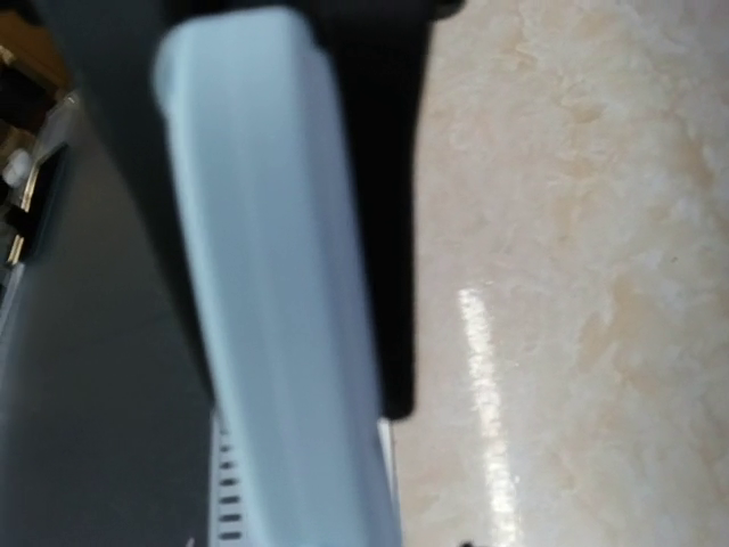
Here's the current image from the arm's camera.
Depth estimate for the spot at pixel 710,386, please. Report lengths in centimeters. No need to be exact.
22 centimeters
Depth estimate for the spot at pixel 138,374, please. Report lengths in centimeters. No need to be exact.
43 centimeters
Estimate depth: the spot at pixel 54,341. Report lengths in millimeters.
523 millimeters
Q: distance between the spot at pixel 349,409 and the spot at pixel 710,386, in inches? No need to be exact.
9 inches
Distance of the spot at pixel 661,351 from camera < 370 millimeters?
Yes
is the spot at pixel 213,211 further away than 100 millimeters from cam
No
